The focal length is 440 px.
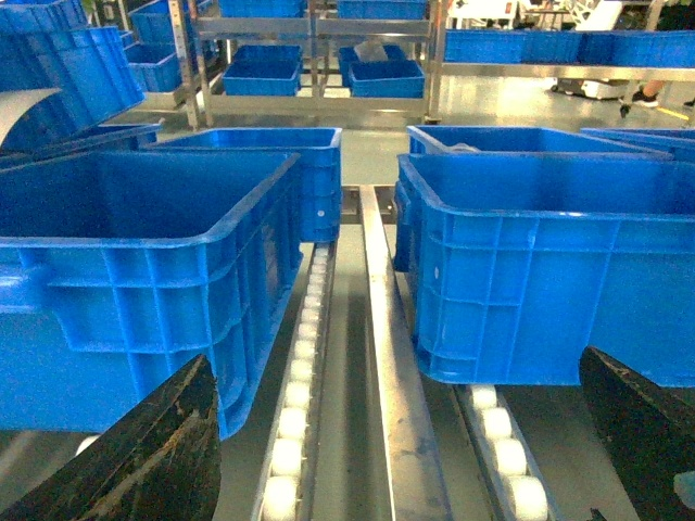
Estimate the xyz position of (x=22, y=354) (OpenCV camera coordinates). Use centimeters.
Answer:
(-22.8, 5.8, 29.7)

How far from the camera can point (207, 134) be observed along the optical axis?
3.280ft

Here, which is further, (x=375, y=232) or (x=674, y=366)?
(x=375, y=232)

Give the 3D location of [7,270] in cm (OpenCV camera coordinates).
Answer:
(-20.3, 0.0, 25.4)

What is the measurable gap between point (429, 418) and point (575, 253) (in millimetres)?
171

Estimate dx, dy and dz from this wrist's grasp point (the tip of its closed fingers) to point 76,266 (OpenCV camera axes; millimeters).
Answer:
(-182, -25, 170)

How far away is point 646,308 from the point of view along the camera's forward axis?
1.192ft

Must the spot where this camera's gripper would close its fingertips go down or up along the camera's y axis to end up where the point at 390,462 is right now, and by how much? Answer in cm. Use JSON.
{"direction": "down", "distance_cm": 11.1}

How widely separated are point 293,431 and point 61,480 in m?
0.313

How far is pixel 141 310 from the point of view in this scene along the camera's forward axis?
0.931ft

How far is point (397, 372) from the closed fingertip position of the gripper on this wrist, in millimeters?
295

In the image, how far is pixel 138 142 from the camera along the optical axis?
0.931 meters

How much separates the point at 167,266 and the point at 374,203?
69.7cm

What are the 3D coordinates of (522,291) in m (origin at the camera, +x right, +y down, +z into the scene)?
(0.133, 0.017, 0.352)

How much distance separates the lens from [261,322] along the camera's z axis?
42.0cm

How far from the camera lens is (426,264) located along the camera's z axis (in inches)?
14.86

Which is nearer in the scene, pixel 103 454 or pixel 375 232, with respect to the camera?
pixel 103 454

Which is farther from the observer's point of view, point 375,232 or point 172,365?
point 375,232

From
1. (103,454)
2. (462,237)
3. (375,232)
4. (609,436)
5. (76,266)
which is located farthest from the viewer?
(375,232)

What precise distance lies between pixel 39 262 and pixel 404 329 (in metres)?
0.312

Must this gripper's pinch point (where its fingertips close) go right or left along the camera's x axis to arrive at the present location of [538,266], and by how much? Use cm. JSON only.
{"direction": "right", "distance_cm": 13.4}

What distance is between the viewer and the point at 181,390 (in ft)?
0.276

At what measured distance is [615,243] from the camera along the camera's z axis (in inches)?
13.19

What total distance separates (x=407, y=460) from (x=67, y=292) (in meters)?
0.249

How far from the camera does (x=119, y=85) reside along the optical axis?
36.13 inches

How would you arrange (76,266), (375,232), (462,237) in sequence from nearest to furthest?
(76,266), (462,237), (375,232)

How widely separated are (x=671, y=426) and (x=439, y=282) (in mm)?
292
